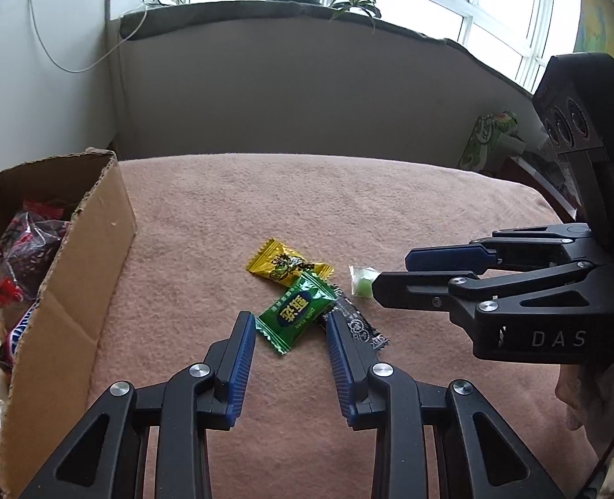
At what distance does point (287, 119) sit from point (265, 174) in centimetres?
48.7

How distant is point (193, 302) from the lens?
0.475 ft

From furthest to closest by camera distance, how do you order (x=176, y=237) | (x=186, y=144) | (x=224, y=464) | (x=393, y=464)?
(x=186, y=144) → (x=176, y=237) → (x=224, y=464) → (x=393, y=464)

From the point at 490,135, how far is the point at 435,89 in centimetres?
25.7

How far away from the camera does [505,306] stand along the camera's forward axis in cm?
6.8

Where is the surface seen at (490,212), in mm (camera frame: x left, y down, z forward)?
(-220, -44, 268)

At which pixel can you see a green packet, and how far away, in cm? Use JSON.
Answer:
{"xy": [295, 310], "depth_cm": 14.4}

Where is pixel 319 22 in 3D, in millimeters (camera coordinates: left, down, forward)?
(-38, -522, 462)

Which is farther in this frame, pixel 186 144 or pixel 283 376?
pixel 186 144

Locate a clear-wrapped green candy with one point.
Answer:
(362,285)

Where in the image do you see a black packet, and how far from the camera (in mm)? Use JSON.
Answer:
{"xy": [360, 329], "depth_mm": 141}

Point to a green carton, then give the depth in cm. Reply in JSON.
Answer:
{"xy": [490, 137], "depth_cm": 69.7}

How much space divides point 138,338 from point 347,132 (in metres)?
0.723

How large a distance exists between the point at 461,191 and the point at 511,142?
72.2 centimetres

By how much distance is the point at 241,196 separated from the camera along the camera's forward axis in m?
0.213

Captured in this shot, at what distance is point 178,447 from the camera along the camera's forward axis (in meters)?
0.045

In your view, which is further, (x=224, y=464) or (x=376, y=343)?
(x=376, y=343)

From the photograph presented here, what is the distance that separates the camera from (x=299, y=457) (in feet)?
0.320

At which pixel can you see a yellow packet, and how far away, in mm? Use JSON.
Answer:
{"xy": [285, 262], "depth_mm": 166}

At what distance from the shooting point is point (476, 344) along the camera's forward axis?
7.4 cm

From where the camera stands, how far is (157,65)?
0.453 metres

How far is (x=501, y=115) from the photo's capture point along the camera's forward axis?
26.09 inches
